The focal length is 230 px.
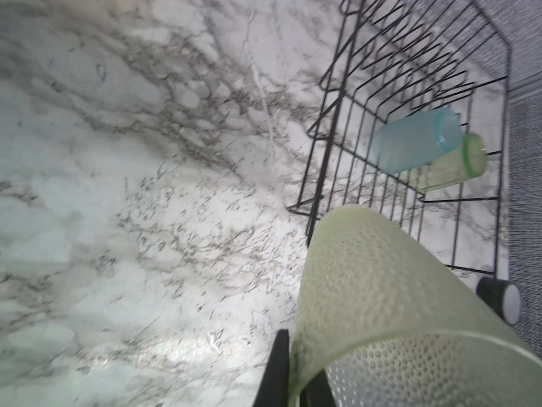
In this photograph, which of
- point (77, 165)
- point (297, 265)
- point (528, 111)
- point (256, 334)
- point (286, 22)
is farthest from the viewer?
point (528, 111)

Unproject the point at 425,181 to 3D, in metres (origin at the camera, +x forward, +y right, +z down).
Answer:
(0.372, 0.261, -0.035)

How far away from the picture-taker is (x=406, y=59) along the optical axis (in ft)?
1.486

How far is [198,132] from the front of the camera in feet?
0.957

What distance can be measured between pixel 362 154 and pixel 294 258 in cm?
20.7

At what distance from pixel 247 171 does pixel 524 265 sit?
31.38 inches

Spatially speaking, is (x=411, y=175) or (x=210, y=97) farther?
(x=411, y=175)

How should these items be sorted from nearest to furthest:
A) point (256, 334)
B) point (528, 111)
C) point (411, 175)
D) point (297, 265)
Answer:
point (256, 334) → point (297, 265) → point (411, 175) → point (528, 111)

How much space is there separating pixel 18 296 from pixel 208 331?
17.0 cm

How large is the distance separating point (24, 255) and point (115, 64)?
0.636 feet

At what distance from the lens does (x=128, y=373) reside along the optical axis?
0.245m

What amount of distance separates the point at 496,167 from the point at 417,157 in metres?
0.463

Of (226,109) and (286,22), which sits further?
(286,22)

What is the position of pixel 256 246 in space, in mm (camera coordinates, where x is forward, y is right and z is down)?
(306, -17, 53)

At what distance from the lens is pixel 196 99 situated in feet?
0.966

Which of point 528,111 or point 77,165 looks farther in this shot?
point 528,111

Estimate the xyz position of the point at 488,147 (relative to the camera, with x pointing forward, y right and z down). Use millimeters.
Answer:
(558, 563, -135)

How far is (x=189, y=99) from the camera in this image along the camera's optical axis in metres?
0.291

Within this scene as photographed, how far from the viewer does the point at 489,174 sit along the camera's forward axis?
1.805 ft

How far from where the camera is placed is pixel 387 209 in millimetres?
403

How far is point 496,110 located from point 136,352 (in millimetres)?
915

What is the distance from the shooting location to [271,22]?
34.3 centimetres

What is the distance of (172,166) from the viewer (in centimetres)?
27.8
